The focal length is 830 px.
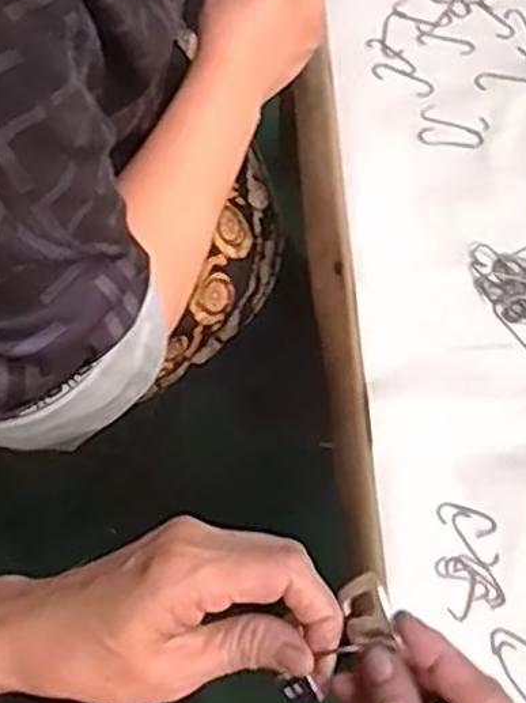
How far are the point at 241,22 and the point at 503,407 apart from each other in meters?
0.277

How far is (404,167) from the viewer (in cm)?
55.1

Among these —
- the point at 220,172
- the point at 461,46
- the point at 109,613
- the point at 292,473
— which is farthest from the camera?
the point at 292,473

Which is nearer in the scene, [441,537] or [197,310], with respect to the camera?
[441,537]

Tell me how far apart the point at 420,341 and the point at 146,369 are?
0.186 m

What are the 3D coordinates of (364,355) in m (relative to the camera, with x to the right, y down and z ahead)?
(0.062, 0.002, 0.502)

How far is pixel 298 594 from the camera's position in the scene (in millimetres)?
302

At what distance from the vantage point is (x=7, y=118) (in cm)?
25.3

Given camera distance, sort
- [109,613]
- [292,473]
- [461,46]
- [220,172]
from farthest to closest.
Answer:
[292,473]
[461,46]
[220,172]
[109,613]

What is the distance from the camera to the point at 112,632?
0.987 feet

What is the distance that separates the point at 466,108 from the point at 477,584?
1.056 ft

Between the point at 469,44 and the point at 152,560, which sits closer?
the point at 152,560

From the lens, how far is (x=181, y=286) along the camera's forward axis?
43.7 cm

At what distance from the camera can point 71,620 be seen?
308mm

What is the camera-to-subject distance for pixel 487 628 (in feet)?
1.474

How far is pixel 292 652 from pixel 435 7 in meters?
0.488

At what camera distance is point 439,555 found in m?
0.463

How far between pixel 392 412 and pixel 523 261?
138 mm

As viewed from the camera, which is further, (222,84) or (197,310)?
(197,310)

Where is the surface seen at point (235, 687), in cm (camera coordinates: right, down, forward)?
(-3.4, 43.7, 111.8)

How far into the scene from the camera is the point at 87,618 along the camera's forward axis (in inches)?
12.00

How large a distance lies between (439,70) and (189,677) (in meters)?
0.452

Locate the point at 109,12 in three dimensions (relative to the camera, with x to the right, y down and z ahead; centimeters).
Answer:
(-5.4, -11.9, 28.7)
